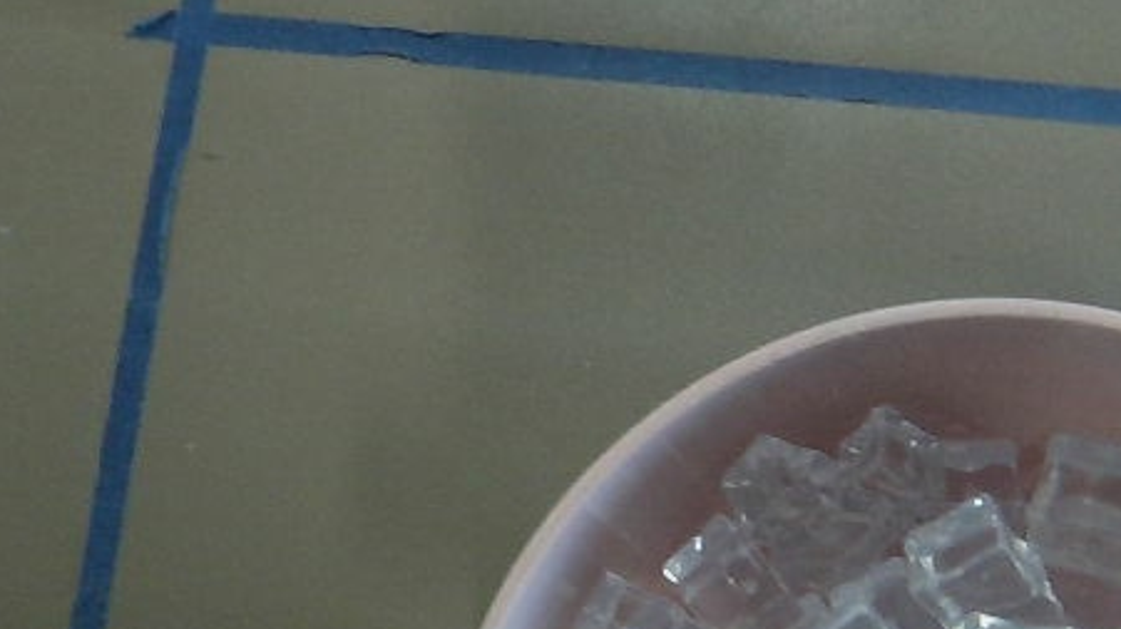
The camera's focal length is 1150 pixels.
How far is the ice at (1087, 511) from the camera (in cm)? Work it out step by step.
Actual size ≈ 2.9 cm
Edges: (1073, 570), (1105, 443)
Apparent size = √((1105 - 1073)² + (570 - 443)²) = 131 px
Depth = focal length · actual size / apparent size = 1150 · 2.9 / 131 = 25.5 cm
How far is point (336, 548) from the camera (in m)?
0.316
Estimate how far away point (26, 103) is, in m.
0.338
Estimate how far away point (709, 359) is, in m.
0.315
